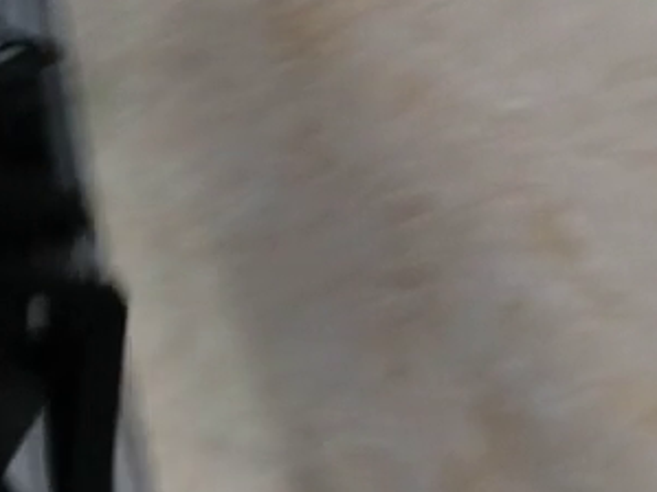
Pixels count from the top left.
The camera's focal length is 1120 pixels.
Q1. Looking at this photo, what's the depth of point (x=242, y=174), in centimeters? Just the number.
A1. 52.5

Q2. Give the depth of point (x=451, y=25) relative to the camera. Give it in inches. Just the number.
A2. 20.5

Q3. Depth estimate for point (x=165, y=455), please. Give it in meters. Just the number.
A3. 0.435

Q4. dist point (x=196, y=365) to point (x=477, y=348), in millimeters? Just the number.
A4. 125

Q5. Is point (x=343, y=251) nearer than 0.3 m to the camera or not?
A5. No

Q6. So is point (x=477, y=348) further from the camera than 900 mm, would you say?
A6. No

